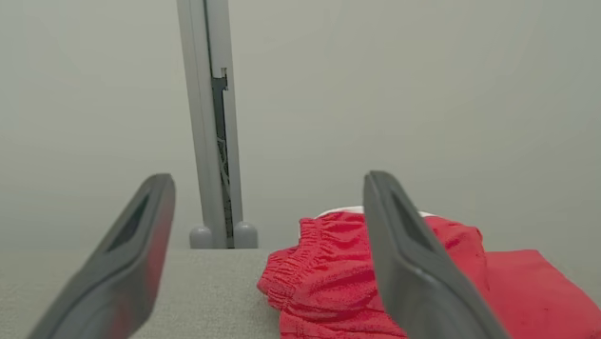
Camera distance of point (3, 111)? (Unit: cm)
From the lens, point (3, 111) is about 66.5 centimetres away.

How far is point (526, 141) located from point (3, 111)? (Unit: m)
distance from point (526, 141) to point (3, 111) is roughly 0.770 metres

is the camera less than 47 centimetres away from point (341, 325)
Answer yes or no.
Yes.

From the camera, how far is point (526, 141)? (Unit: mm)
The camera sees point (526, 141) at a depth of 695 millimetres.

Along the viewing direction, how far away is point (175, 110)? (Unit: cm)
Point (175, 110) sits 67.5 centimetres from the camera.

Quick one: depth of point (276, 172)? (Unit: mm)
The distance from the camera to point (276, 172) is 728 millimetres.

